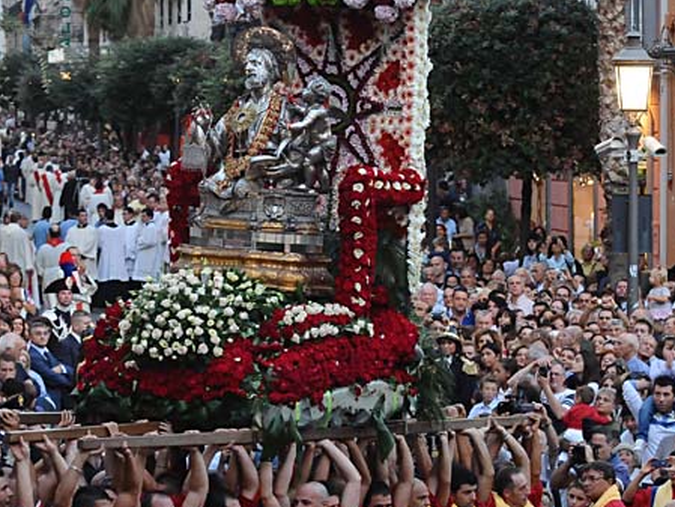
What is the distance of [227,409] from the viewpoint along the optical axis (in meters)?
12.5

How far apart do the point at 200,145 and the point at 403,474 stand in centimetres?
288

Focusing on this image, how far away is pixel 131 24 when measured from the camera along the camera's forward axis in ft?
218

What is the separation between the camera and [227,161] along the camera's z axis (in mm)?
13989

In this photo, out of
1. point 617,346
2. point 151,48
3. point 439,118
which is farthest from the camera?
point 151,48

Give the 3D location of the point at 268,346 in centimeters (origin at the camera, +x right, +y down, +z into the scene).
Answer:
(-38, 51, 1275)

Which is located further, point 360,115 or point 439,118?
point 439,118

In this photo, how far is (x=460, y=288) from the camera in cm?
2254

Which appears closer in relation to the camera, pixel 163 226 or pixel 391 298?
pixel 391 298

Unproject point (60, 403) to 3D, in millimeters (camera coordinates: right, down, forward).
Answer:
(-1972, 1072, 16632)

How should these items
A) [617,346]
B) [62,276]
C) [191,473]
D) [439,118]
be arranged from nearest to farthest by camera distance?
1. [191,473]
2. [617,346]
3. [62,276]
4. [439,118]

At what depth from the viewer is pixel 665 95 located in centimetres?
3247

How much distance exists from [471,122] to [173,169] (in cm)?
1662

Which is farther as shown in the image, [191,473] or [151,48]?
[151,48]

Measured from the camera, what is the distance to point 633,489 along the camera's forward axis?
1294 cm

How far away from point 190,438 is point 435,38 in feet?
65.3

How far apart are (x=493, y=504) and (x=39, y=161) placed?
117ft

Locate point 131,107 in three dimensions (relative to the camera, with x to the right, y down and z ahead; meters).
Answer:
(-5.37, -3.80, 60.71)

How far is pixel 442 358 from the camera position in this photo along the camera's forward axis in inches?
531

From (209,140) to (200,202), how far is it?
384mm

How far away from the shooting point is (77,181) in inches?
1550

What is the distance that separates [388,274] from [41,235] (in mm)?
15834

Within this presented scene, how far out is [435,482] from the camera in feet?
41.4
